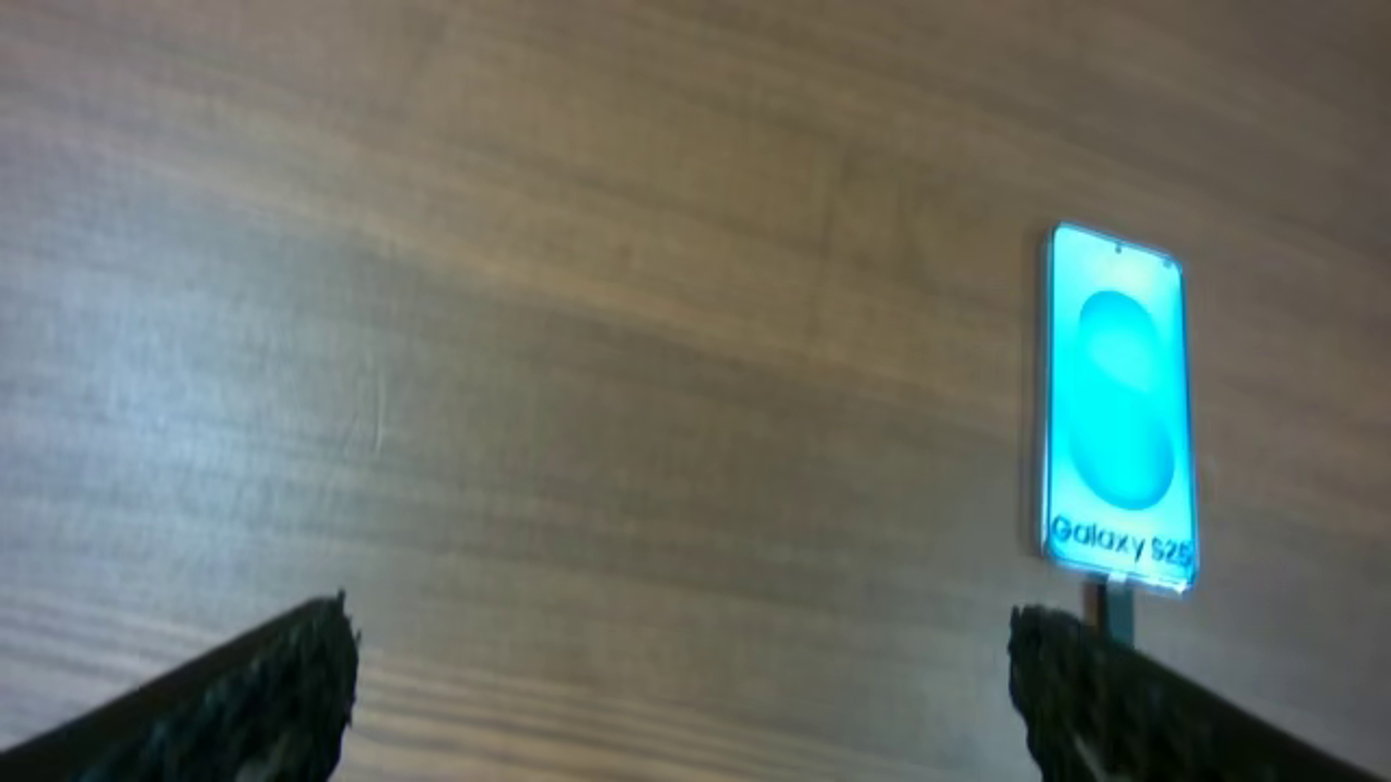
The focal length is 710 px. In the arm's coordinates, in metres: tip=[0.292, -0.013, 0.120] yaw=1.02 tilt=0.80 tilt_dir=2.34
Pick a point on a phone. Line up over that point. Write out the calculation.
Phone: at (1118, 487)
Going straight down, the gripper lands at: (585, 628)
Offset right in the image: about 0.208 m
Offset up in the image: about 0.054 m
Image right, in the arm's axes = (cos(yaw), sin(yaw)) = (cos(1.02), sin(1.02)) = (0.523, 0.852)
Image up, in the arm's axes = (-sin(yaw), cos(yaw)) = (-0.852, 0.523)
Move = offset right * image right + offset up * image up = 0.208 * (0.523, 0.852) + 0.054 * (-0.852, 0.523) = (0.063, 0.205) m
Goal = tip + move = (0.292, -0.013) + (0.063, 0.205) = (0.355, 0.192) m
Length of the move = sqrt(0.063^2 + 0.205^2) = 0.214 m
Lined up already (within 0.02 m)? 0.214 >= 0.02, so no
